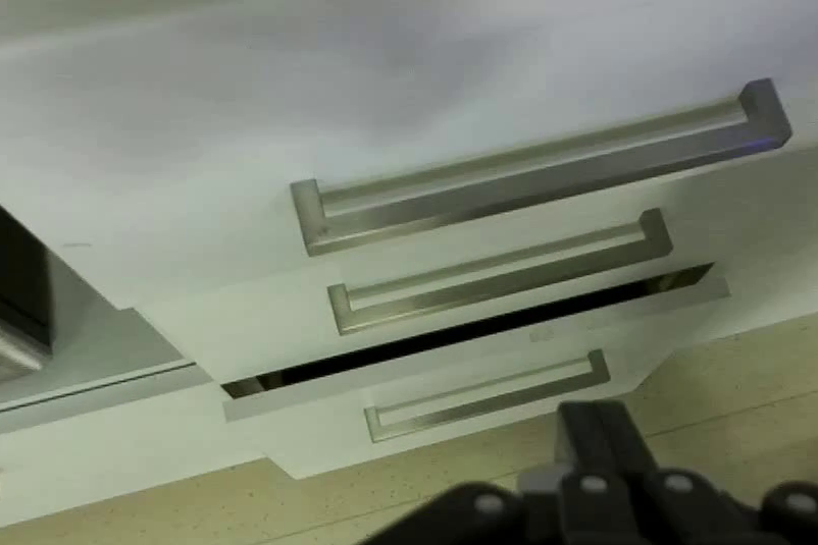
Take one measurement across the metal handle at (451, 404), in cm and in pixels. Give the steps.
Actual span ≈ 26.4 cm
Endpoints: (367, 426), (606, 365)
Span in the image = sqrt((606 - 367)^2 + (426 - 365)^2) = 247 px
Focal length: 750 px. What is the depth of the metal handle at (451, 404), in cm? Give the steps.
Depth = focal length * actual span / span in the image = 750 * 26.4 / 247 = 80.2 cm
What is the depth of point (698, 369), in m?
1.088
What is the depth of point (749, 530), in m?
0.111
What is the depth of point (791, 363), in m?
1.094
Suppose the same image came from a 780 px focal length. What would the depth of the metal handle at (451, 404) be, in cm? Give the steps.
Depth = focal length * actual span / span in the image = 780 * 26.4 / 247 = 83.4 cm
